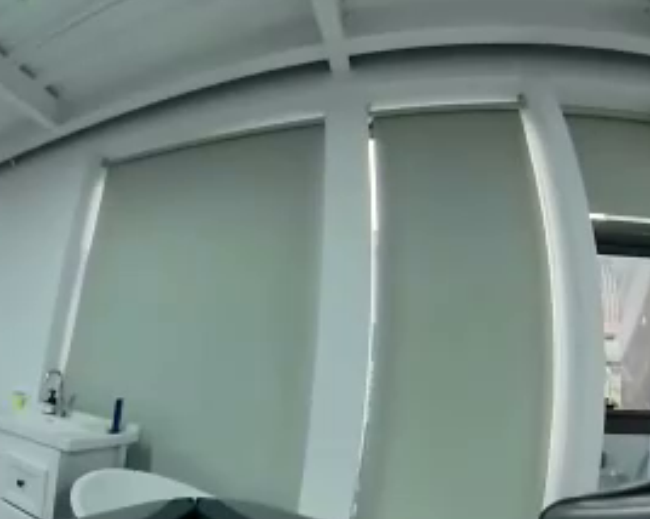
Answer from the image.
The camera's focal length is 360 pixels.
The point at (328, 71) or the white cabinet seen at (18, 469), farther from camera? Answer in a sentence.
The point at (328, 71) is the more distant one.

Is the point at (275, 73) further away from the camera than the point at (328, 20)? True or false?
true

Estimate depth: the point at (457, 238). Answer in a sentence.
The depth is 5.8 ft.

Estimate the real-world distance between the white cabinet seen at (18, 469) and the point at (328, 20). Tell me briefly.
Best guess: 7.9 ft.

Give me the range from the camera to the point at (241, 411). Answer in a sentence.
It's 5.2 ft away.

